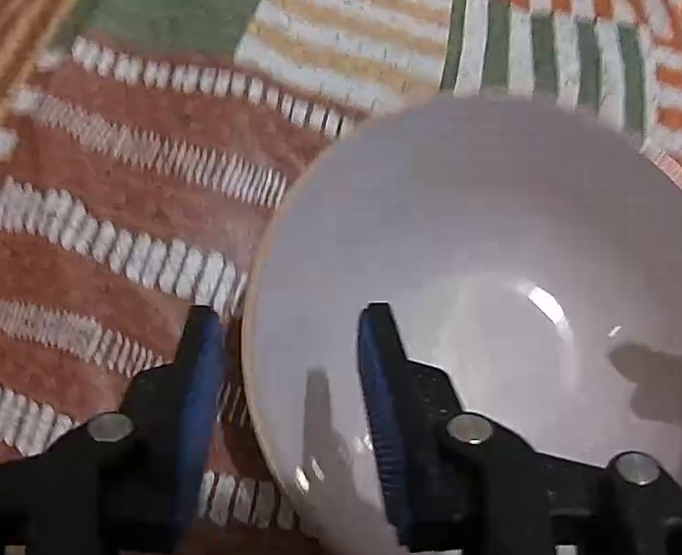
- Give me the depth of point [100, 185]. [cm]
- Somewhere near 18.3 cm.
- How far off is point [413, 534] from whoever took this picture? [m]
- It's about 0.071 m away.
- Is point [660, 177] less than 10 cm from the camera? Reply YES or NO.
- NO
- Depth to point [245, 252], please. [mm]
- Approximately 187 mm.
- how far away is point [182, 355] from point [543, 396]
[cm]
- 11.9 cm
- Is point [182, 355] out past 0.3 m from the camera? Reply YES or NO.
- NO
